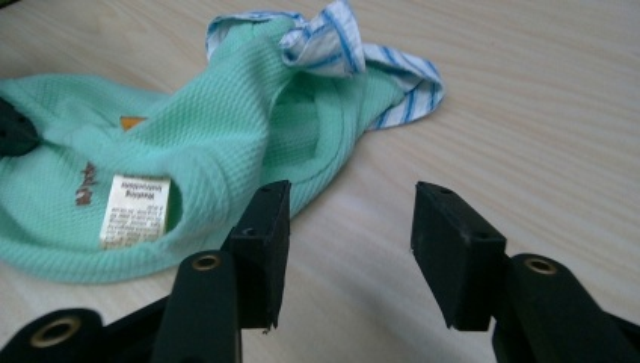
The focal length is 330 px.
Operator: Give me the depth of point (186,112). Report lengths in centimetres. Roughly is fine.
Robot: 14
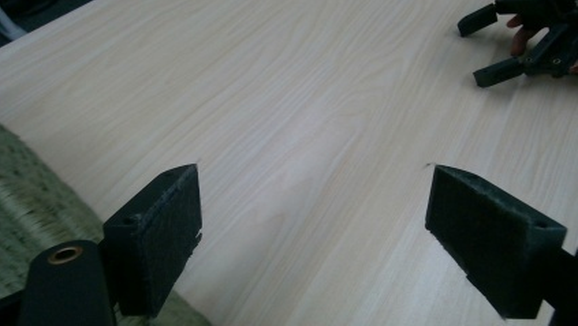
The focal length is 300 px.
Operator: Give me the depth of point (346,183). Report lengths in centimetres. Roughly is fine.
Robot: 26
